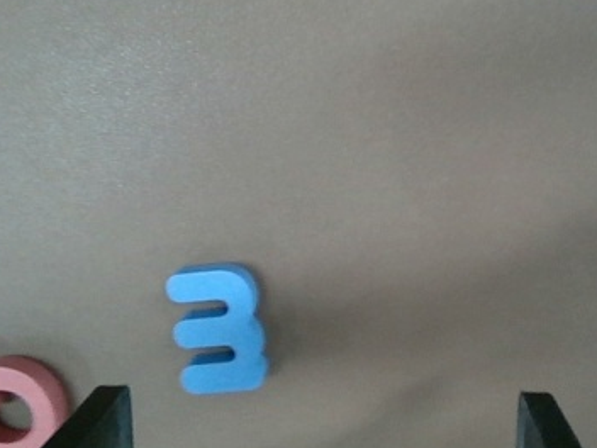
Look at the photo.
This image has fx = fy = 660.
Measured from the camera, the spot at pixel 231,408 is 0.206 m away.
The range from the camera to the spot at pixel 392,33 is 0.174 m.
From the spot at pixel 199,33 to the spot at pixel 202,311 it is 0.079 m.
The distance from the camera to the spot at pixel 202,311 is 0.197 m.
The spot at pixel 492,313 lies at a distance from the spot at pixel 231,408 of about 0.084 m.
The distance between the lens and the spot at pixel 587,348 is 0.186 m.
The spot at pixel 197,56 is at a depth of 0.183 m.
